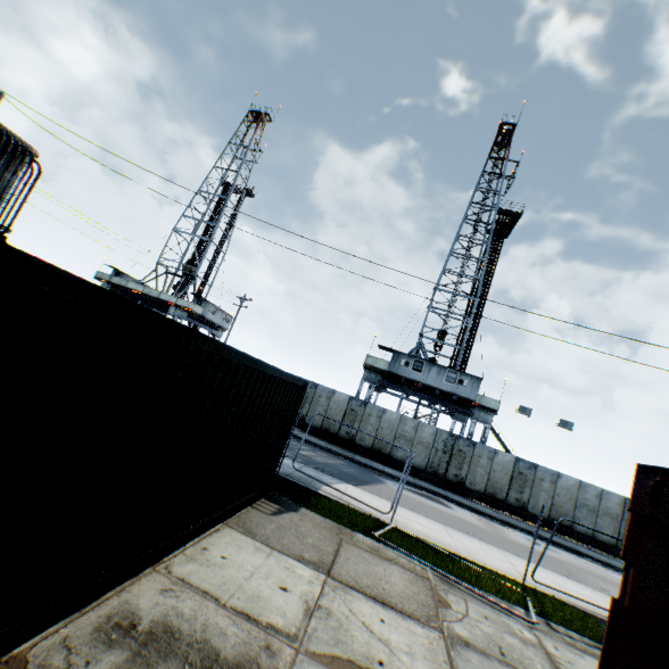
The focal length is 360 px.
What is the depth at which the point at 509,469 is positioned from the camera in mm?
22883

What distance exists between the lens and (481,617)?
6.99 m

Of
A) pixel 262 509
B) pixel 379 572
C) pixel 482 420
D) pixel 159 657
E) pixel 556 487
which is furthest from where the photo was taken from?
pixel 482 420

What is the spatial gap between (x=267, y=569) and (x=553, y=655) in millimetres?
5314

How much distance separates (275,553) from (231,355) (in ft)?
12.3

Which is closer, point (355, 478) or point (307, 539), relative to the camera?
point (307, 539)

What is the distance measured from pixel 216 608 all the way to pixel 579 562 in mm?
19108

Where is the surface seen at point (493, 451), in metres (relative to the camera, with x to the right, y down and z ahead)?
(9.98, 7.37, 23.24)

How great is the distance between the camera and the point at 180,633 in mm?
3869

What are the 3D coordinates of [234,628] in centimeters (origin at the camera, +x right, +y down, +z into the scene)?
(-115, 339, 424)

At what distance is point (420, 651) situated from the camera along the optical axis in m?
5.18

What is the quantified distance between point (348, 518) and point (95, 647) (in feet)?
24.5

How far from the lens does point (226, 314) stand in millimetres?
45313

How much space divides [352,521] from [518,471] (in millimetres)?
17323

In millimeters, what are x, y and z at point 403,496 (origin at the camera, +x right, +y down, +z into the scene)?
(3121, 7415, 16805)

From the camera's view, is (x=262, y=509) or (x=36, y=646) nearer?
(x=36, y=646)

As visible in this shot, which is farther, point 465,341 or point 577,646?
point 465,341

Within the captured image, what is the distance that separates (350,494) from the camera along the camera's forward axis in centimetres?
1263

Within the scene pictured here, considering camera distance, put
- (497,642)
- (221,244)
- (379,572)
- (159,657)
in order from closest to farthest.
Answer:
(159,657) < (497,642) < (379,572) < (221,244)

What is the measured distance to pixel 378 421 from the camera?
24.7 m

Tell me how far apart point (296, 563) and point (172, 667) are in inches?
122

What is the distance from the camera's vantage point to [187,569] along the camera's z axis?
4992 millimetres

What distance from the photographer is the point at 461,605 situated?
7.14m
